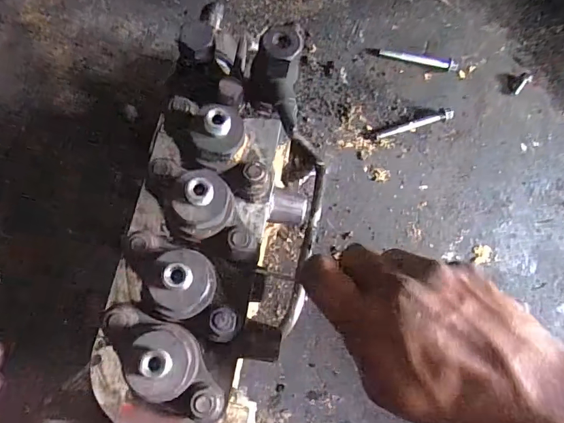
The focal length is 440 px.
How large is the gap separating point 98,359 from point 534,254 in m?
0.473

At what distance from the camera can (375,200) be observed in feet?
1.656

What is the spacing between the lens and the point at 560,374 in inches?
7.38

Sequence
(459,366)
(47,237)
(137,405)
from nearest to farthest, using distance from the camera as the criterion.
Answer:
1. (459,366)
2. (137,405)
3. (47,237)

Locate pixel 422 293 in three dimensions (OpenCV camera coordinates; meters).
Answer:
(0.066, 0.039, 0.208)

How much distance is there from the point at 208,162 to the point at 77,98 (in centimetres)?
32.3

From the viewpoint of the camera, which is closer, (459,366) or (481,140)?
(459,366)

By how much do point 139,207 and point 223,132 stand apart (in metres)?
0.069

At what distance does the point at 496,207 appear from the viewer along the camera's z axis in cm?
50.8

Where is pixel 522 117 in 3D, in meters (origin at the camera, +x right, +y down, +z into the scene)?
(0.281, -0.109, 0.524)

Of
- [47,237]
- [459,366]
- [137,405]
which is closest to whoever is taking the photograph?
[459,366]

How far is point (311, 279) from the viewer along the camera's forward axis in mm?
239

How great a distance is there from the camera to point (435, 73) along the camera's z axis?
0.522 m

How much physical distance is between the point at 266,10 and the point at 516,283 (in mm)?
424

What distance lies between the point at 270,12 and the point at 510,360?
45.9cm

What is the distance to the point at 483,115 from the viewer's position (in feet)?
1.713

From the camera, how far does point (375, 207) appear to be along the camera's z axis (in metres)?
0.503

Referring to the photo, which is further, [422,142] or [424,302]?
[422,142]

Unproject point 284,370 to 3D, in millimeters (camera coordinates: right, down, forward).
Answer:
(3, 171, 473)

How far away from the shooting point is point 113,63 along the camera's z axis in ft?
1.652

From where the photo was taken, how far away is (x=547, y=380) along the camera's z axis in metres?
0.187
